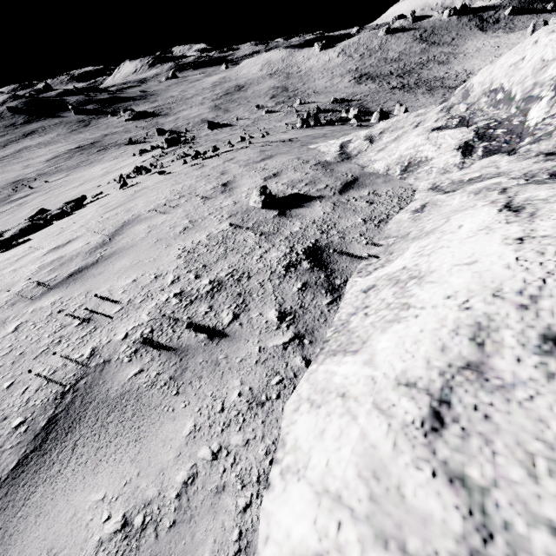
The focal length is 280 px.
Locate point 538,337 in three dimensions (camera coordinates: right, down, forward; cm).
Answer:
(100, 23, 107)

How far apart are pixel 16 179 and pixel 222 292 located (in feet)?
173

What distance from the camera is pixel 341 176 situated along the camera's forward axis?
4.85 m

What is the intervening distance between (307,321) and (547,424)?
1225mm

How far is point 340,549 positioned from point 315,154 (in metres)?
7.66

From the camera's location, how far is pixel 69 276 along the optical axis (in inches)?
140

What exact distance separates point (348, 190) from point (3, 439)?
4288 mm

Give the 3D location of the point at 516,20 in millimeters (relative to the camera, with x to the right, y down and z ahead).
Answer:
(63639, -68739, 74188)

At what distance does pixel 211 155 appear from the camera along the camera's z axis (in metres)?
12.8

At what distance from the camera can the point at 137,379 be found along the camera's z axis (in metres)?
1.73

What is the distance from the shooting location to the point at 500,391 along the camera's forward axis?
1.01 meters

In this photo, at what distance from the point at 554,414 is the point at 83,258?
4.90 metres

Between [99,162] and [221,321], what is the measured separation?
150ft

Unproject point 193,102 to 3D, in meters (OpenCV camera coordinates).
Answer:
(-23.96, -49.51, 78.62)

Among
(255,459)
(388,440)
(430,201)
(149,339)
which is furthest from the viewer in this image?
(430,201)

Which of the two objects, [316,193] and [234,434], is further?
[316,193]

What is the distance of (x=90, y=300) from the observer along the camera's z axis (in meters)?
2.82

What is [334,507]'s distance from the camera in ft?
3.13

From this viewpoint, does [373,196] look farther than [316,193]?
No

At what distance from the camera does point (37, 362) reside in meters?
2.15

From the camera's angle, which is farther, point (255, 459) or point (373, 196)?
point (373, 196)

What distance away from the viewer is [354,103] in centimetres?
4450

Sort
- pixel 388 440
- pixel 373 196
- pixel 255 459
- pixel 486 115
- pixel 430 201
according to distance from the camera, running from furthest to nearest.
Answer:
1. pixel 486 115
2. pixel 373 196
3. pixel 430 201
4. pixel 255 459
5. pixel 388 440
